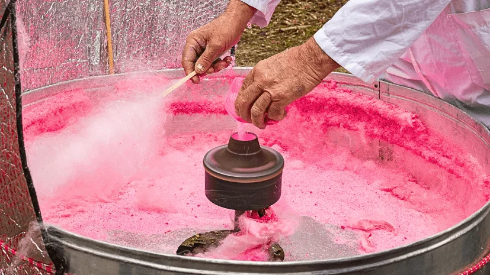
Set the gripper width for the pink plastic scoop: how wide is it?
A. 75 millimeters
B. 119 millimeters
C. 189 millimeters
A.
